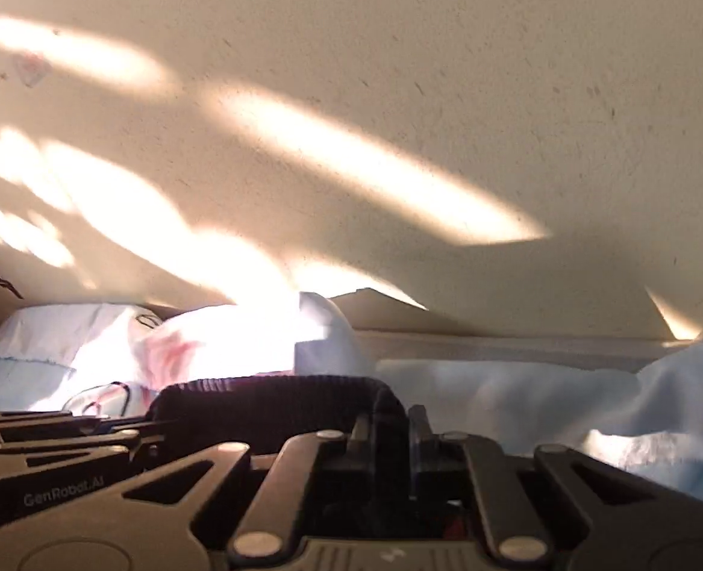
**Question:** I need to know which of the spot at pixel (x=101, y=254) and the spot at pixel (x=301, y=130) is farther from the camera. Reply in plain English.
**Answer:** The spot at pixel (x=101, y=254) is the farther one.

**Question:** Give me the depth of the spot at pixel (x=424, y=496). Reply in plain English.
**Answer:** Around 8.2 centimeters.

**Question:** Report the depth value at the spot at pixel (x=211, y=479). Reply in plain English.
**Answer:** About 7.2 centimeters from the camera.

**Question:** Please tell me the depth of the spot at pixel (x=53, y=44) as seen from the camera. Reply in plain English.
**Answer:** Looks like 15.1 centimeters.

